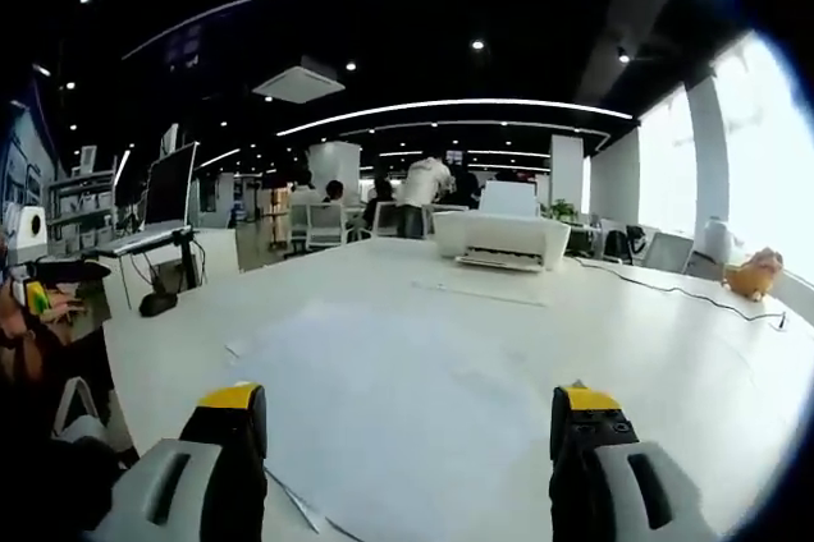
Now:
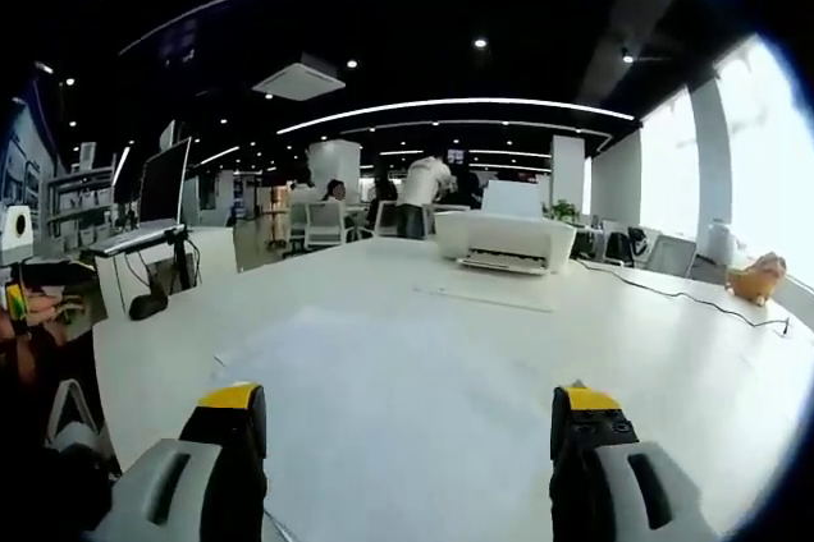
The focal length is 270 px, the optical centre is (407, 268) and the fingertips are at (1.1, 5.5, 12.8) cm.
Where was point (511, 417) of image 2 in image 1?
[506, 406]
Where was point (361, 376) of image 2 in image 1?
[363, 366]
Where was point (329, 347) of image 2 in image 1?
[332, 339]
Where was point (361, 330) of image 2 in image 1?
[363, 324]
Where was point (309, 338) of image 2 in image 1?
[313, 332]
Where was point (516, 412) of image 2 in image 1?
[512, 401]
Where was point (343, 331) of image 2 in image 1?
[346, 325]
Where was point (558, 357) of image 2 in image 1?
[553, 350]
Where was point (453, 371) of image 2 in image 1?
[451, 360]
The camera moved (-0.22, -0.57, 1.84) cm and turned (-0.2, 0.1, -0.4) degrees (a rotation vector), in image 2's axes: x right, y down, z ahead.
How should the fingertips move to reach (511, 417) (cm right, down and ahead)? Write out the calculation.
Same point in image 1: (506, 406)
Lens distortion: too large to triangulate
Estimated depth ≈ 21.0 cm
Right of the camera ≈ 9.6 cm
Down from the camera ≈ 13.8 cm
Offset = (right, down, depth) − fingertips = (9.6, 13.8, 21.0) − (1.1, 5.5, 12.8) = (8.5, 8.3, 8.2) cm
Between the fingers? no
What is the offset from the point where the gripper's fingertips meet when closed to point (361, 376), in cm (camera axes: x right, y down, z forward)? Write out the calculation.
Same point in image 1: (363, 366)
Lens distortion: too large to triangulate
Estimated depth ≈ 27.3 cm
Right of the camera ≈ -5.0 cm
Down from the camera ≈ 11.7 cm
Offset = (right, down, depth) − fingertips = (-5.0, 11.7, 27.3) − (1.1, 5.5, 12.8) = (-6.1, 6.2, 14.5) cm
Between the fingers? no
